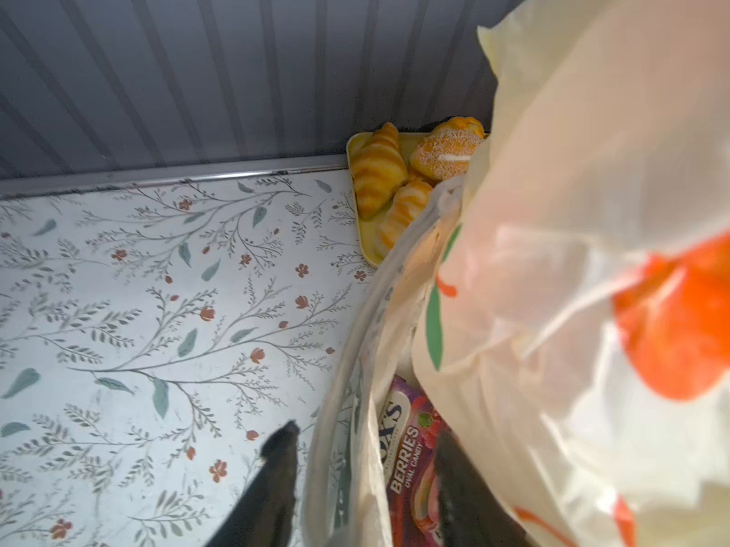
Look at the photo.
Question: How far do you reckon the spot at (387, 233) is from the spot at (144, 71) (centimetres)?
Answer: 31.4 centimetres

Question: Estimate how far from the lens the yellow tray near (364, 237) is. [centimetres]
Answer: 40.7 centimetres

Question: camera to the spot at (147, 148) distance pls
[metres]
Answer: 0.412 metres

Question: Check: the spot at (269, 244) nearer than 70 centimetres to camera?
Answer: yes

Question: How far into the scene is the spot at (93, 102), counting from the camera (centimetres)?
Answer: 34.7 centimetres

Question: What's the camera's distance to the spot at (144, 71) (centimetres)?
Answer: 33.3 centimetres

